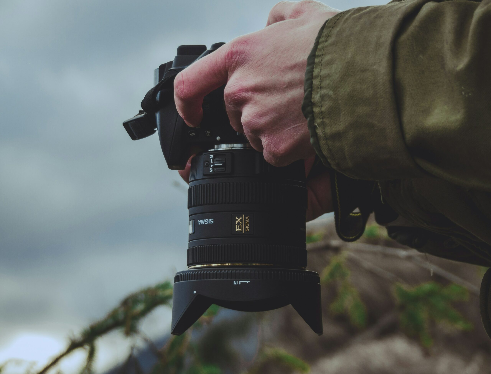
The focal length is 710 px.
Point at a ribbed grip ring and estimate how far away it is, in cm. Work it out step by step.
Pixel: (248, 274)
Opposite edges: (175, 274), (318, 275)
Apparent size = √((318 − 175)² + (275 − 274)²) = 143 px
Real size ≈ 10.6 cm
Depth = focal length × real size / apparent size = 710 × 10.6 / 143 = 52.6 cm
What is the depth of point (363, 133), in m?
0.418
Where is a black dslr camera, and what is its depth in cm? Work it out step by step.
Pixel: (231, 210)
Opposite edges: (168, 63), (319, 334)
Apparent size = √((319 − 168)² + (334 − 63)²) = 310 px
Real size ≈ 24.0 cm
Depth = focal length × real size / apparent size = 710 × 24.0 / 310 = 55.0 cm
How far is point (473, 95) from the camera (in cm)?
39.2
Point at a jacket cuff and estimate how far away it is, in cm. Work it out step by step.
Pixel: (358, 94)
Opposite edges: (357, 9), (360, 178)
Apparent size = √((360 − 357)² + (178 − 9)²) = 169 px
Real size ≈ 10.1 cm
Depth = focal length × real size / apparent size = 710 × 10.1 / 169 = 42.4 cm
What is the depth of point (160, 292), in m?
0.795
